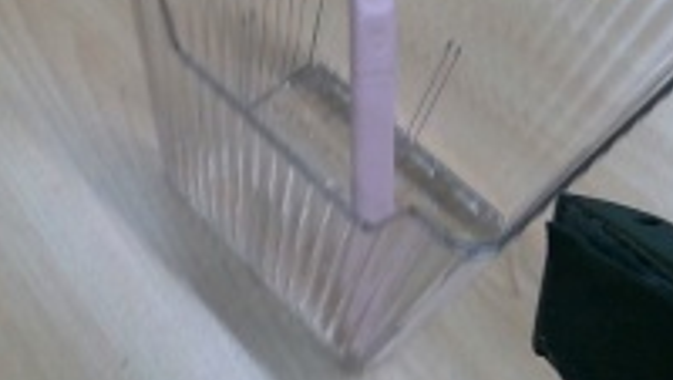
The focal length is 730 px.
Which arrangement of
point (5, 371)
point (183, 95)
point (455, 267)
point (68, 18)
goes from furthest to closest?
point (68, 18)
point (5, 371)
point (183, 95)
point (455, 267)

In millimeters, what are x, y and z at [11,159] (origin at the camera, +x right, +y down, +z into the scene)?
(-116, -11, 247)

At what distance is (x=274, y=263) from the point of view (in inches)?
8.72

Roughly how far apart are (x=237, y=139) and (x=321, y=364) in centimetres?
8.6

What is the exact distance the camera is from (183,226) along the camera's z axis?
0.245 metres

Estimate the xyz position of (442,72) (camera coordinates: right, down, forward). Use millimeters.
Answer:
(34, -39, 256)

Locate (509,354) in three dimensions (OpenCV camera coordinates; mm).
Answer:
(52, 52, 244)

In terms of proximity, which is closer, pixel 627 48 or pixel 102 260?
pixel 627 48

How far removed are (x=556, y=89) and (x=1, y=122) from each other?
187mm

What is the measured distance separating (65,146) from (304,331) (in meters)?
0.108

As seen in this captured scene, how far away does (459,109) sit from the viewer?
26.2cm

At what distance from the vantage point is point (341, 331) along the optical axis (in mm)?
219

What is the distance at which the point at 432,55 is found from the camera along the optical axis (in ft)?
0.837

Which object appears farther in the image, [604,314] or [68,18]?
[68,18]

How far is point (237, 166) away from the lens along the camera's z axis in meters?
0.192

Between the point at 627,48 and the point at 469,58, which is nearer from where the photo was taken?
the point at 627,48

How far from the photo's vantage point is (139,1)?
17.2cm

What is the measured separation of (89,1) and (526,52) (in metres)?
0.169

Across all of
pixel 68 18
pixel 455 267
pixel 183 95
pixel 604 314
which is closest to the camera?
pixel 604 314

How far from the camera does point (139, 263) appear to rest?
237mm

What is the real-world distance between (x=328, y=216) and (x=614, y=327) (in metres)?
0.091

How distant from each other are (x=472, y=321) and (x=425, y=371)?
2.4cm

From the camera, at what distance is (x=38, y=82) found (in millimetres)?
265
